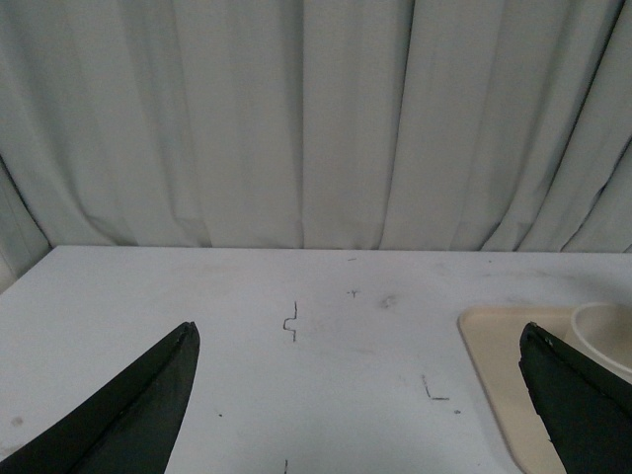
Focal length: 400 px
Is point x=575, y=411 set back farther from the camera than the curtain near x=297, y=118? Reply YES or NO.
NO.
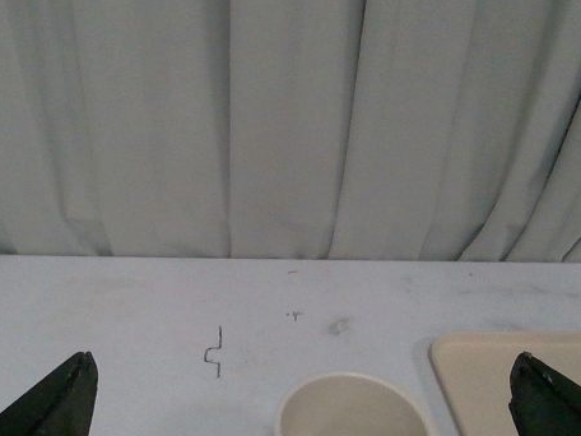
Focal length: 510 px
Is point x=367, y=406 set back farther from the camera than point x=404, y=14? Reply YES or NO.
NO.
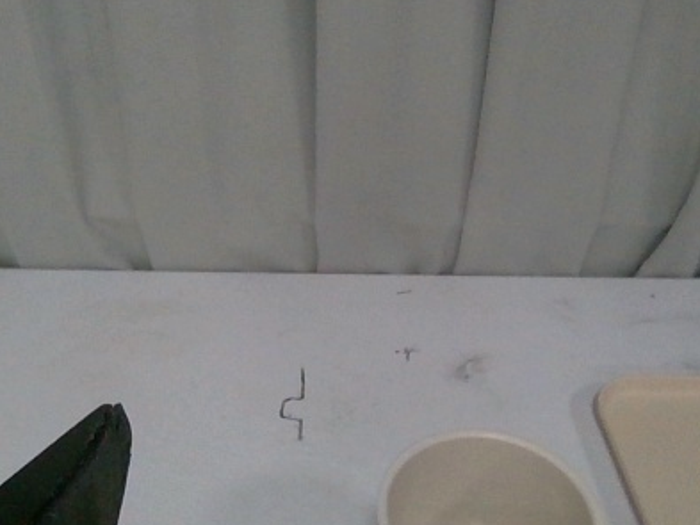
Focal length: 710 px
Is point x=355, y=22 set back farther from the camera than point x=545, y=242? Reply YES or NO.
NO.
